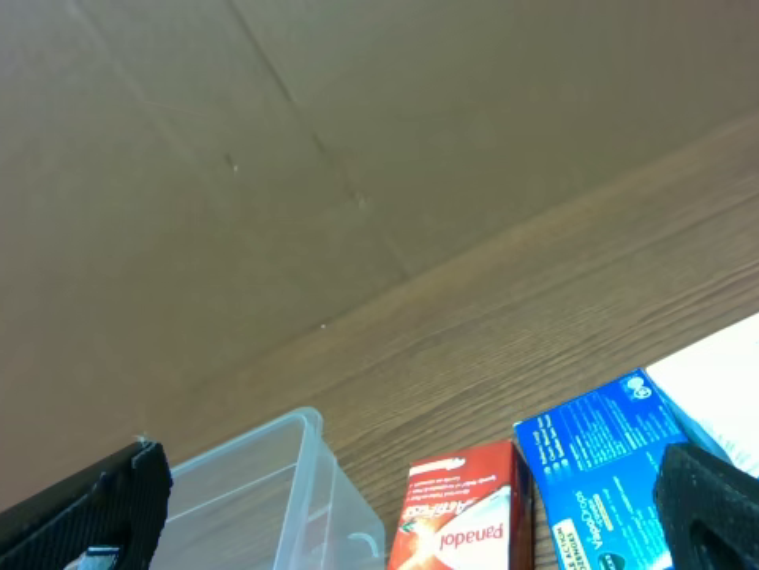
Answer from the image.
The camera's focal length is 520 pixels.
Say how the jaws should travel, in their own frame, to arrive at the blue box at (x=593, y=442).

3.9 inches to the right; 4.7 inches down; 5.6 inches forward

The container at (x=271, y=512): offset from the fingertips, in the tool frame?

3.7 inches to the left; 8.7 inches down; 7.3 inches forward

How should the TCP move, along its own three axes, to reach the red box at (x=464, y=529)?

1.2 inches to the right; 6.3 inches down; 4.7 inches forward

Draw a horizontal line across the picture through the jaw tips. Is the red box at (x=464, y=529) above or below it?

below

